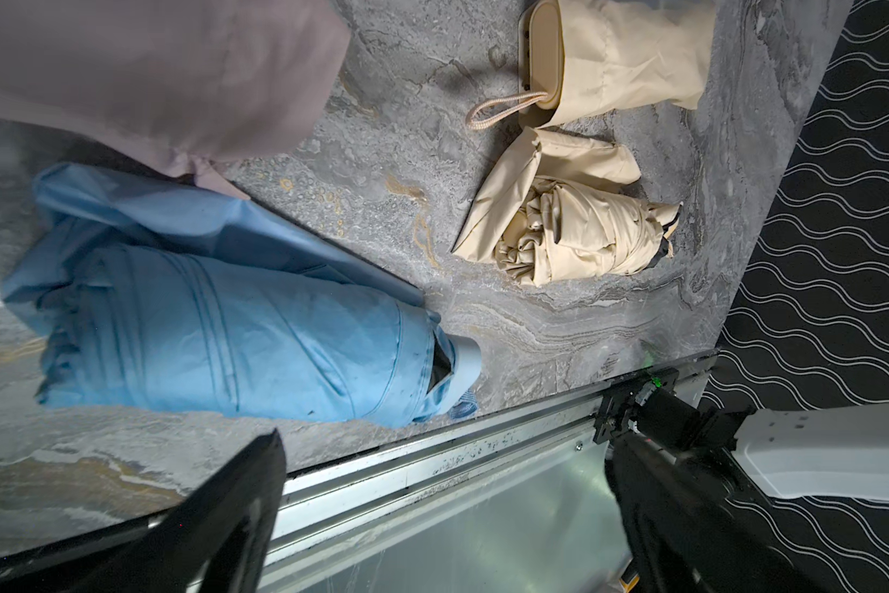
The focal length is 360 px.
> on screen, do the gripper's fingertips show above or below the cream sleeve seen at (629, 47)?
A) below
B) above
A)
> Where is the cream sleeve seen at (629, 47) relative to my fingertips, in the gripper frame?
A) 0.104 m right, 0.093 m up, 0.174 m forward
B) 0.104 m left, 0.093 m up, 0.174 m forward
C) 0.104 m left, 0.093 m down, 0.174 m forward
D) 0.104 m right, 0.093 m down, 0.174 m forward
A)
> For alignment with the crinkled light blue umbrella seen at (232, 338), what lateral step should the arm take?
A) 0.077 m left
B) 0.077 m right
A)
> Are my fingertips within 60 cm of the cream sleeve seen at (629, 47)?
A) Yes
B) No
A)
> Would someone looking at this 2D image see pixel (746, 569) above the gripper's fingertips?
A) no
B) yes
A)
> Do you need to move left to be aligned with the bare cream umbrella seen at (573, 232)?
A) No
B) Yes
A)
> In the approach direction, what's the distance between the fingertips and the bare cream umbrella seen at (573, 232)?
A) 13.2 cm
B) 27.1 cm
A)
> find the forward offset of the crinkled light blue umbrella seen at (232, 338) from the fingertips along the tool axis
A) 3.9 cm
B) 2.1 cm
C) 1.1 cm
A)
